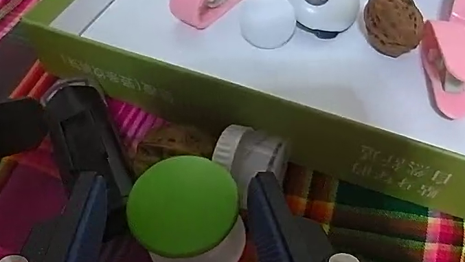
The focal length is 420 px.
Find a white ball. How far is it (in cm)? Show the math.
Location: (267, 20)
Edge pixels: (239, 21), (295, 21)
Apparent span = 295 - 239 = 56 px
Physical span: about 2.6 cm
Distance = focal length * physical span / apparent span = 420 * 2.6 / 56 = 19.5 cm
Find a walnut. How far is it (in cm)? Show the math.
Location: (166, 150)
Edge pixels: (133, 153), (212, 133)
Apparent span = sqrt((212 - 133)^2 + (153 - 133)^2) = 81 px
Physical span: about 2.9 cm
Distance = focal length * physical span / apparent span = 420 * 2.9 / 81 = 15.0 cm
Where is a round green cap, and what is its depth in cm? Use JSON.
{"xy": [181, 201], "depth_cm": 12.0}
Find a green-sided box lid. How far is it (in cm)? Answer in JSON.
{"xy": [66, 43], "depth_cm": 17.7}
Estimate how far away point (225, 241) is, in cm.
11.4
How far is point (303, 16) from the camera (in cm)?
19.1
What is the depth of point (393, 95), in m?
0.166
